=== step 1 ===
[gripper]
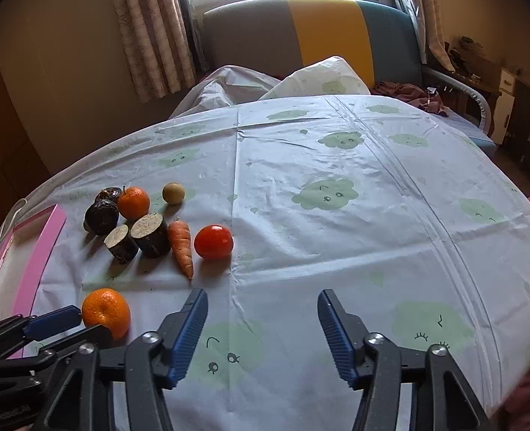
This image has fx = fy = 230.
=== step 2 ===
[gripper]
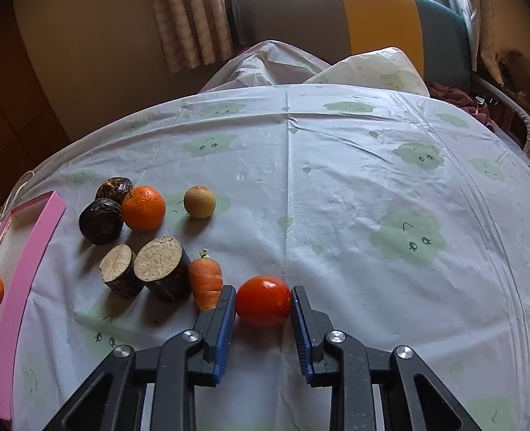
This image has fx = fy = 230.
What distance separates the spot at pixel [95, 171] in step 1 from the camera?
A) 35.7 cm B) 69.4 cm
A
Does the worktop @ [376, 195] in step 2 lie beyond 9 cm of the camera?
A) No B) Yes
B
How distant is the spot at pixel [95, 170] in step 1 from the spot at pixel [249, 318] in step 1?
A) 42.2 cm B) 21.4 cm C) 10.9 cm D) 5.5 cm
A
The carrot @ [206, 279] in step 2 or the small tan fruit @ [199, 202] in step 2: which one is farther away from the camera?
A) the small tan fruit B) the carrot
A
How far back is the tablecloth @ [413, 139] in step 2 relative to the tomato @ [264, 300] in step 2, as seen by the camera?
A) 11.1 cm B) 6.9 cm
A
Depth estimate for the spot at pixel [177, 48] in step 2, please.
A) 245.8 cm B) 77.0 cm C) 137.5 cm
B
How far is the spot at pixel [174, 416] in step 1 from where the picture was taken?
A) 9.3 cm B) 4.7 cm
A
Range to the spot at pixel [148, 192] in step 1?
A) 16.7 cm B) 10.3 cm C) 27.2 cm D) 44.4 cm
C
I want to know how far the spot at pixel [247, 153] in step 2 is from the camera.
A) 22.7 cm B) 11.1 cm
A
